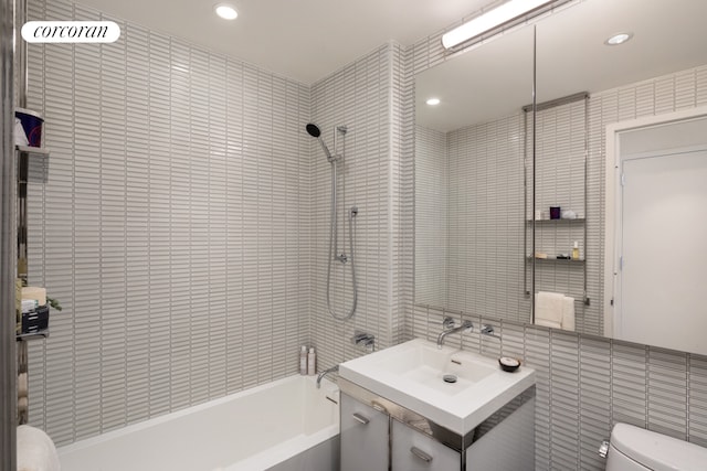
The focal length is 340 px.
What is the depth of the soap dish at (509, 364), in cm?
143.7
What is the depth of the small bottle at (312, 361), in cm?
232.6
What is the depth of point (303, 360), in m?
2.34
